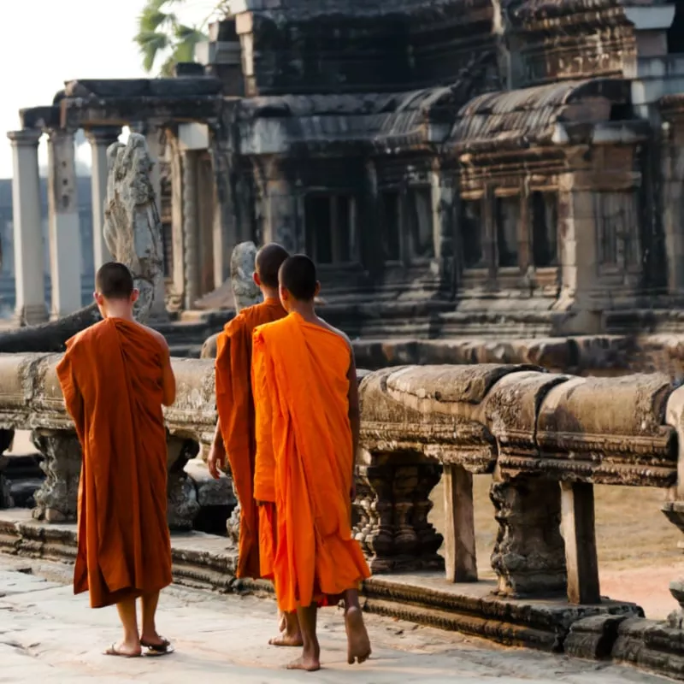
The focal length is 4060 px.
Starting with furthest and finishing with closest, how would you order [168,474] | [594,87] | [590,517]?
1. [594,87]
2. [168,474]
3. [590,517]

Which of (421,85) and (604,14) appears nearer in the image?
(604,14)

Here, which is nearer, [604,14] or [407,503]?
[407,503]

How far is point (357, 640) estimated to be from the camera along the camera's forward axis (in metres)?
11.7

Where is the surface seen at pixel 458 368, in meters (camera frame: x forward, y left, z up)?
(13.24, -0.38, -0.09)

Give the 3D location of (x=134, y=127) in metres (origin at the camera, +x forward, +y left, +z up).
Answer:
(50.31, 2.57, 2.65)

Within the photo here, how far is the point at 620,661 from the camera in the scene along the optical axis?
11.6 metres

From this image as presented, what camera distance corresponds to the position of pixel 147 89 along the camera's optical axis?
5010 cm

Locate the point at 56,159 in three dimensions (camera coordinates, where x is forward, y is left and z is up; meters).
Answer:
(52.79, 3.71, 2.37)

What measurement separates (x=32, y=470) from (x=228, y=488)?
29.6 feet

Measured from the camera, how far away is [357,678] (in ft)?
37.4

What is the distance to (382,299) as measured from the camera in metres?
49.4

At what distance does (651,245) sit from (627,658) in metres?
31.9

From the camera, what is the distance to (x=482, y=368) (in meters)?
13.0

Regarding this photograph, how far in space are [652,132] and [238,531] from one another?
28.0 m

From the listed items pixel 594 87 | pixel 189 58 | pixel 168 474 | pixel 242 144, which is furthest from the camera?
pixel 189 58

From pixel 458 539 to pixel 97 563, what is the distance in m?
1.47

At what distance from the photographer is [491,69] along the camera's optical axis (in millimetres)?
48110

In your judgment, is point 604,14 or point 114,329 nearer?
point 114,329

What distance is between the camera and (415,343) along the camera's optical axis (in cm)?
4515

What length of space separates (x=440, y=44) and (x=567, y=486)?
39707 mm

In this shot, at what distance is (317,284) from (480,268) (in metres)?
34.7

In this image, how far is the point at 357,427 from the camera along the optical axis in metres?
12.2
